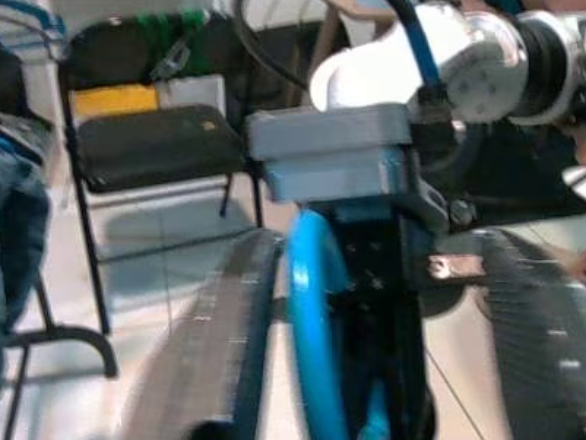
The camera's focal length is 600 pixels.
(1) Guess how far point (506, 246) is from the lens.
Solution: 10.0 cm
(2) Guess how far point (491, 290) is from the lens.
Solution: 9.6 cm
(3) Guess how far point (386, 222) is from the lens.
Solution: 18.8 cm
(4) Guess how far point (368, 108) is from the lens.
Solution: 16.6 cm
